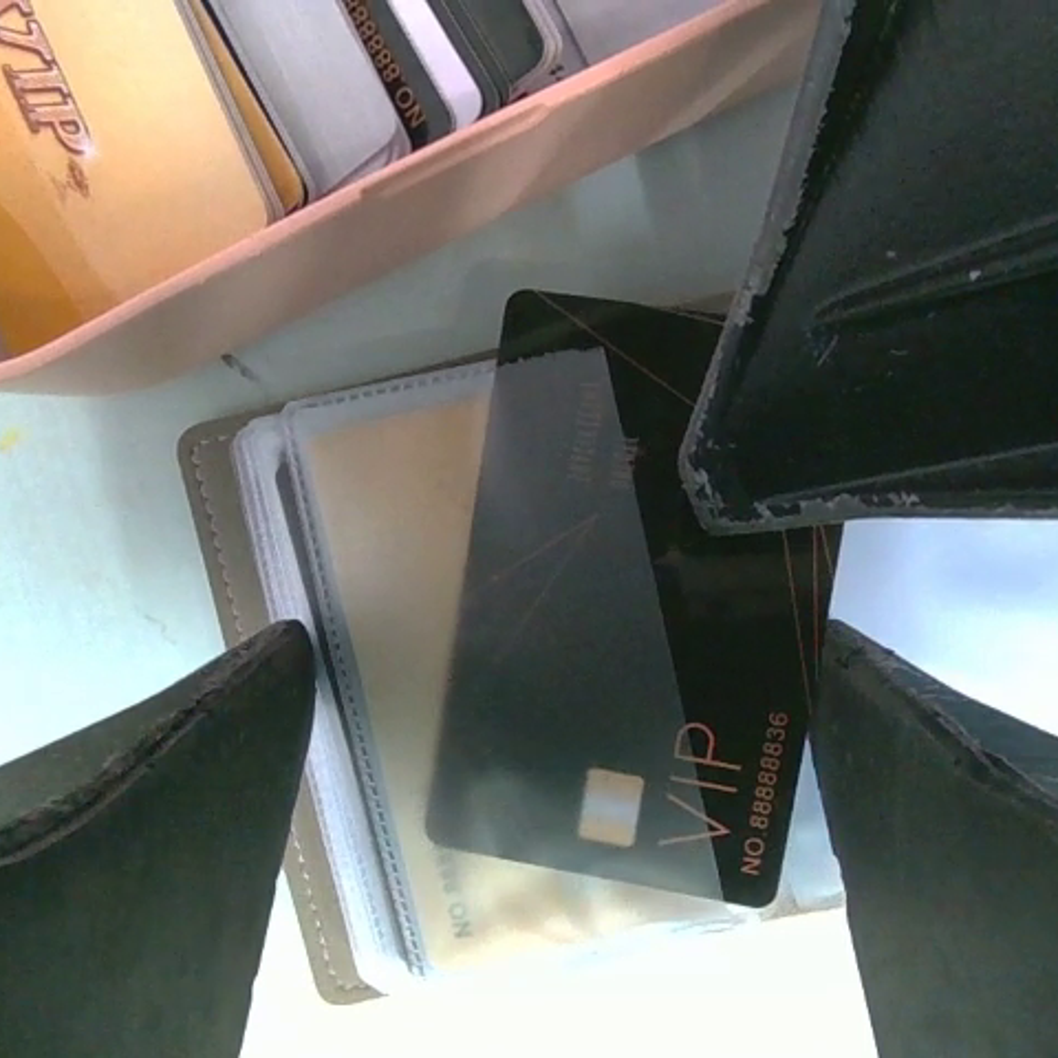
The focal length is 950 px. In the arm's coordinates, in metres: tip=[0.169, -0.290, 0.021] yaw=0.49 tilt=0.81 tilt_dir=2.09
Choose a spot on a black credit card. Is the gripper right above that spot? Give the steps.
Black credit card: pixel (622, 726)
Spot straight below the gripper: (556, 645)
Offset right in the image: about 0.010 m
Offset up in the image: about -0.011 m
Image right, in the arm's axes = (cos(yaw), sin(yaw)) = (cos(0.49), sin(0.49)) = (0.882, 0.471)
Image up, in the arm's axes = (-sin(yaw), cos(yaw)) = (-0.471, 0.882)
Move = offset right * image right + offset up * image up = 0.010 * (0.882, 0.471) + (-0.011) * (-0.471, 0.882) = (0.014, -0.005) m
Target = tip + move = (0.169, -0.290) + (0.014, -0.005) = (0.183, -0.295) m
Length of the move = sqrt(0.014^2 + (-0.005)^2) = 0.015 m
Lined up (within 0.02 m)? 0.015 < 0.02, so yes
